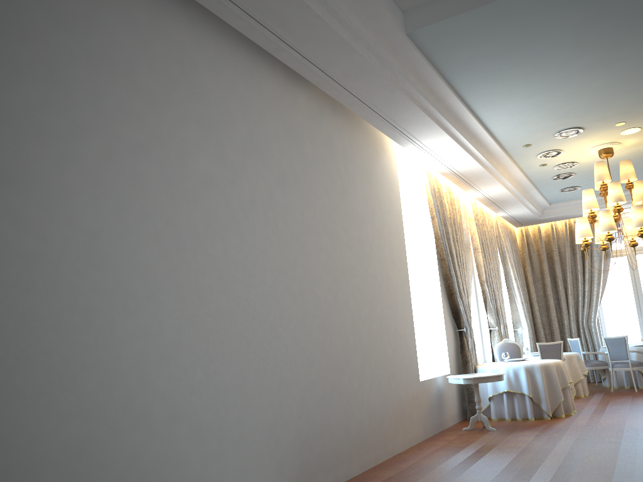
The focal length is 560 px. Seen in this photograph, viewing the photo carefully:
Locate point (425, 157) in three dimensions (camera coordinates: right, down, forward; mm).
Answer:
(1588, -1281, 8509)

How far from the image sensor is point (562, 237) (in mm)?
14435

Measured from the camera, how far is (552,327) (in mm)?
14017

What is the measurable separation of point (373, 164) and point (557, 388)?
180 inches

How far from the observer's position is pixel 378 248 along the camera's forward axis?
7200 millimetres

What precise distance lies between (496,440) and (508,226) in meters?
8.06

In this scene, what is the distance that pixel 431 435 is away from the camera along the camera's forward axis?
7.76 meters

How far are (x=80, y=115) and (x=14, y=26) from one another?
0.59m

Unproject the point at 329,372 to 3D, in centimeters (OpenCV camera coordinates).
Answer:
(9, 133, 564)

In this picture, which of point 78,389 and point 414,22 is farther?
point 414,22

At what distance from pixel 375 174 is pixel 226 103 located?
3095mm

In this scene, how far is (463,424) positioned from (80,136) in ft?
23.6

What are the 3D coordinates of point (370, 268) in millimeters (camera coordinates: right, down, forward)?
(611, 346, 6898)

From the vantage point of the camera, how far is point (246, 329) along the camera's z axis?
181 inches

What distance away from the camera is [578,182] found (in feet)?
38.4

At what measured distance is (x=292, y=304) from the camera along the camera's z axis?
5.25 metres

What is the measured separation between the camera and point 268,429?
4.62 meters

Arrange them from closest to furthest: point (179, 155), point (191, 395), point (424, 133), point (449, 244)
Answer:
point (191, 395) → point (179, 155) → point (424, 133) → point (449, 244)

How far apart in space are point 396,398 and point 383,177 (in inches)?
116

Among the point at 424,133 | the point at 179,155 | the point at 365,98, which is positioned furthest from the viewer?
the point at 424,133

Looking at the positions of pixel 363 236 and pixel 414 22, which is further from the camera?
pixel 363 236

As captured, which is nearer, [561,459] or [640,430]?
[561,459]

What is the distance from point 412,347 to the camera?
7664 millimetres
